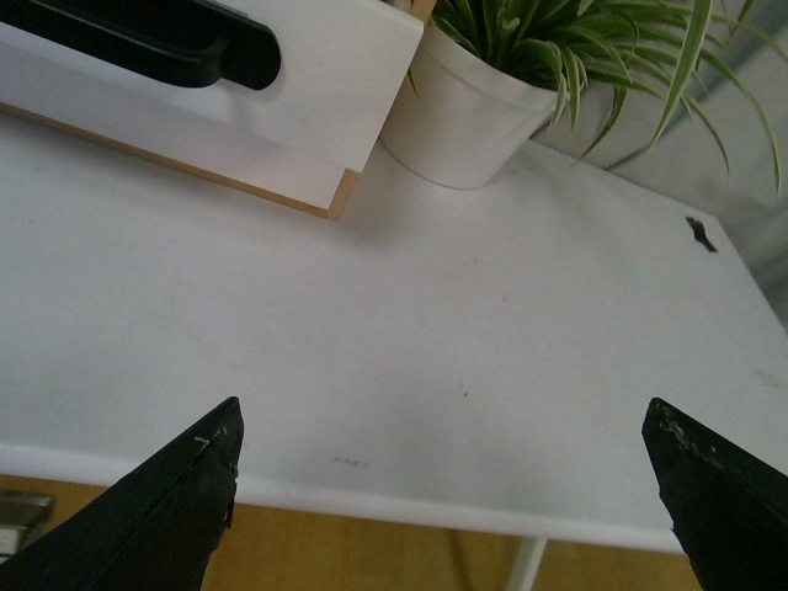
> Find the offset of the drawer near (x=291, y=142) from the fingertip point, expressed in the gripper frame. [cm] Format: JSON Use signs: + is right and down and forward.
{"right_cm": -6.1, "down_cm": -1.6, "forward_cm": 17.8}
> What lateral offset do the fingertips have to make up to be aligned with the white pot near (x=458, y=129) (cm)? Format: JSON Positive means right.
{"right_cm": 4.8}
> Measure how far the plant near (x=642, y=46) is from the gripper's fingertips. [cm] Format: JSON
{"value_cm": 42.9}
